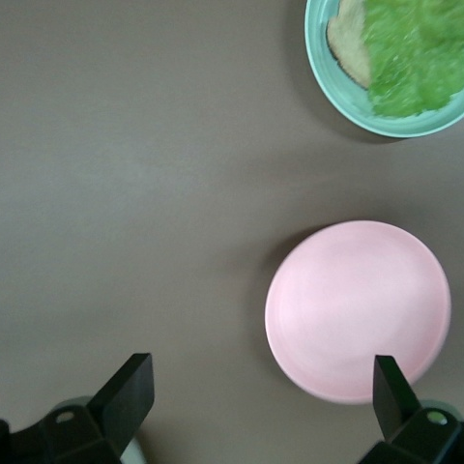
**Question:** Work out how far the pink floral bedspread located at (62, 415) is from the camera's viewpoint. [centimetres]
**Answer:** Not in this picture.

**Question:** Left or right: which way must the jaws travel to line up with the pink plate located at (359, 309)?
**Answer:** Right.

